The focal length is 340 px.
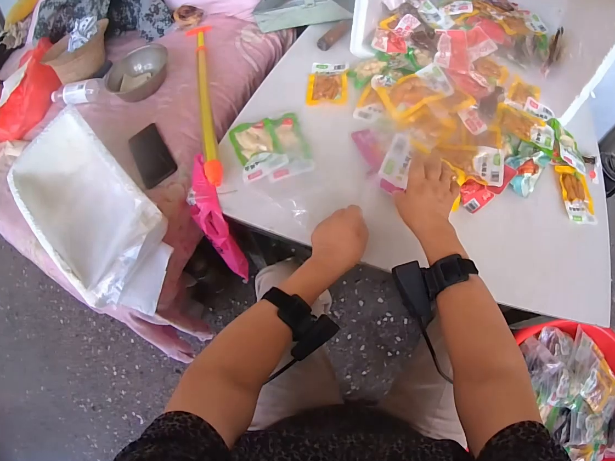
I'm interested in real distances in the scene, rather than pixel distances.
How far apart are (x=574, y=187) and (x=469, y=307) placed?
1.426ft

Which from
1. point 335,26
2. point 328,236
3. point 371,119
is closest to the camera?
point 328,236

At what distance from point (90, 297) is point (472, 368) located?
0.580m

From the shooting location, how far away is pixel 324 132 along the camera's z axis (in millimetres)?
596

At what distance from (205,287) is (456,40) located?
0.917 m

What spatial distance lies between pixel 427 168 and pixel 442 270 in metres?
0.154

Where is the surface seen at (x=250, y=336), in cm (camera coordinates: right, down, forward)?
(-6.8, 11.9, 36.6)

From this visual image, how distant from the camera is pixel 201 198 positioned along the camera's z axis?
55.1 centimetres

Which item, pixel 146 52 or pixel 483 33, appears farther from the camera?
pixel 146 52

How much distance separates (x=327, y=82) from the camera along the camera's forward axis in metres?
0.635

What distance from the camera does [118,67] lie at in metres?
0.746

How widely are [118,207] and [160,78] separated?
0.384 metres

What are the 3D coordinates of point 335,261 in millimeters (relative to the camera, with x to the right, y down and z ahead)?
(37, 41, 439)

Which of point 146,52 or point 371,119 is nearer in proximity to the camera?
point 371,119

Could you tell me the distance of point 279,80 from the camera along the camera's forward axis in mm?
663

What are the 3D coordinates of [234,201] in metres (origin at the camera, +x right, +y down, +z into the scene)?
(-0.121, -0.045, 0.544)

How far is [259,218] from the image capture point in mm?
530

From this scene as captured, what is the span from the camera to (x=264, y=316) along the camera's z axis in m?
0.383

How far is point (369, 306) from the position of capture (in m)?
0.934

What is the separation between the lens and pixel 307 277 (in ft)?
1.398

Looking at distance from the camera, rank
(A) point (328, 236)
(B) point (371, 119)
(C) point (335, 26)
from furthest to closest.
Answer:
(C) point (335, 26) > (B) point (371, 119) > (A) point (328, 236)

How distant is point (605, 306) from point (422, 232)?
42.4 cm

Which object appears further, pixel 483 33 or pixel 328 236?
pixel 483 33
